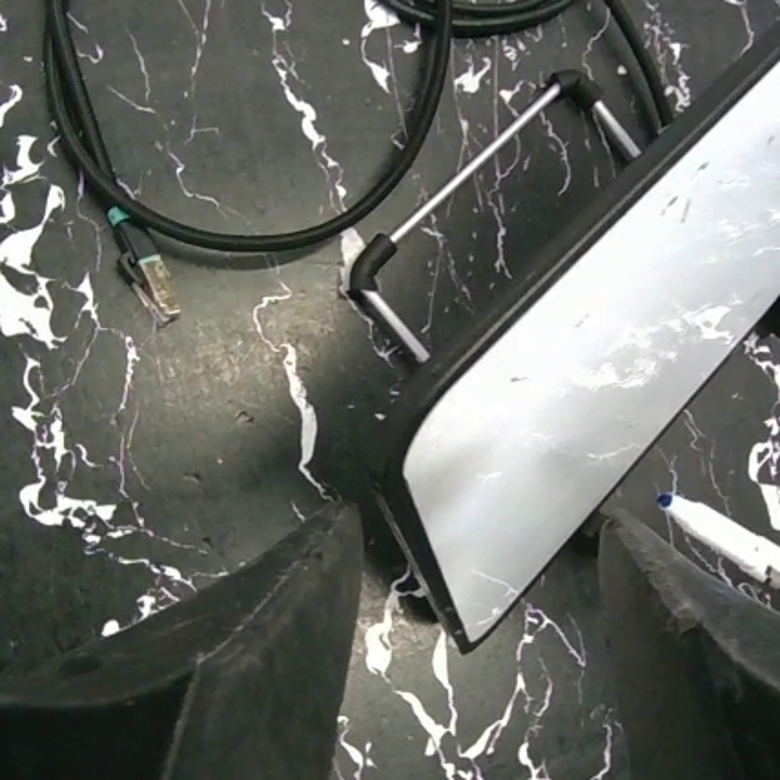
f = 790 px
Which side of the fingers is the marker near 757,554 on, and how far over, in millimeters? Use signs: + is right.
68
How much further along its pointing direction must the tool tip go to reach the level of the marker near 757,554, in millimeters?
16
